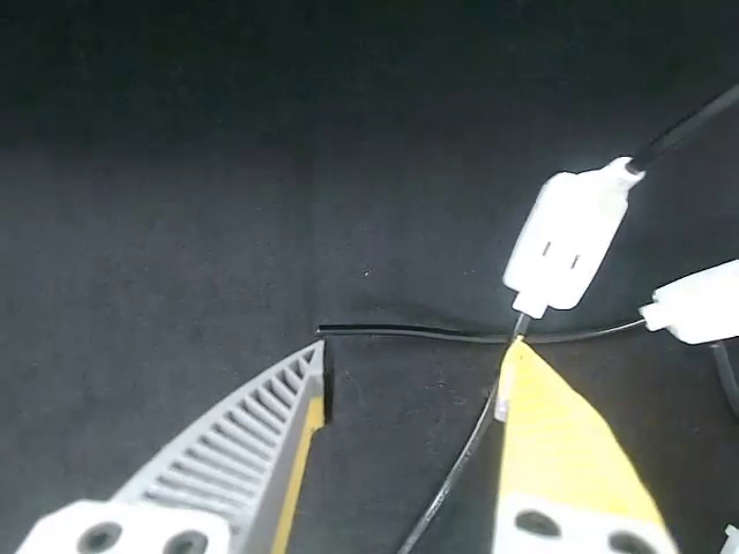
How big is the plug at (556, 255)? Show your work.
Actual size ≈ 6.0 cm
Endpoints: (528, 314), (598, 170)
Apparent size = √((598 − 528)² + (314 − 170)²) = 160 px
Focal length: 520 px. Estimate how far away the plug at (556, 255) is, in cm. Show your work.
Distance from the camera = focal length × actual size / apparent size = 520 × 6.0 / 160 = 19.5 cm
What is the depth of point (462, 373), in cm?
21.7
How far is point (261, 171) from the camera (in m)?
0.226
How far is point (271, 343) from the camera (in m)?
0.226
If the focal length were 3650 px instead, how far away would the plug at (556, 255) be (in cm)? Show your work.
Distance from the camera = focal length × actual size / apparent size = 3650 × 6.0 / 160 = 136.9 cm
